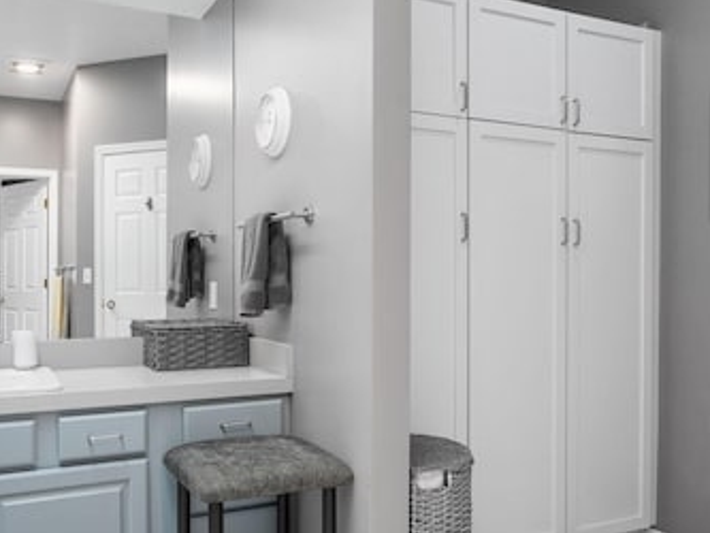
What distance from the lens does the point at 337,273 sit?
207 centimetres

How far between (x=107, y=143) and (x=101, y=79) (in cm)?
24

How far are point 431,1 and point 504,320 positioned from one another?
46.6 inches

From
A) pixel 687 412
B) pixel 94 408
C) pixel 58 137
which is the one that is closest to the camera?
pixel 94 408

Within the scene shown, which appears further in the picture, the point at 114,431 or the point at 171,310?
the point at 171,310

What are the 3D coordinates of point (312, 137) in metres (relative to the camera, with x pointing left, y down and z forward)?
(0.14, -0.41, 2.21)

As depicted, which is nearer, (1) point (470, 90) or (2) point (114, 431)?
(2) point (114, 431)

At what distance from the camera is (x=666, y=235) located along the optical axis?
3000mm

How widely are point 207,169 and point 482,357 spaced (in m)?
1.29

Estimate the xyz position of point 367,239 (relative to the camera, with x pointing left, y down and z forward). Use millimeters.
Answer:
(-30, -73, 1909)

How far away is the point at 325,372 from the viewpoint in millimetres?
2130

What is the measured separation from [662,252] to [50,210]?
245 centimetres

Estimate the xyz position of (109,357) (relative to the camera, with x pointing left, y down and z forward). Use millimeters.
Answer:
(921, 339, 2520)

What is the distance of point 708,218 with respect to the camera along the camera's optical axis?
2841 mm

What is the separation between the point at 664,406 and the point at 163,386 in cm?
211

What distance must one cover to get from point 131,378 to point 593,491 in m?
1.88

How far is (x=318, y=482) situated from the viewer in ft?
6.15

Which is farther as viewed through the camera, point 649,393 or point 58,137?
point 649,393

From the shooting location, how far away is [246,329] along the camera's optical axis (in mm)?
2594

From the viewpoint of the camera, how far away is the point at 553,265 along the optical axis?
2751mm

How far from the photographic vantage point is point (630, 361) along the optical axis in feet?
9.67

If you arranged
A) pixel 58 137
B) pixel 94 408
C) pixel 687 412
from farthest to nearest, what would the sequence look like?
pixel 687 412 → pixel 58 137 → pixel 94 408

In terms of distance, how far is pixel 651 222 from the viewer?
3001 mm
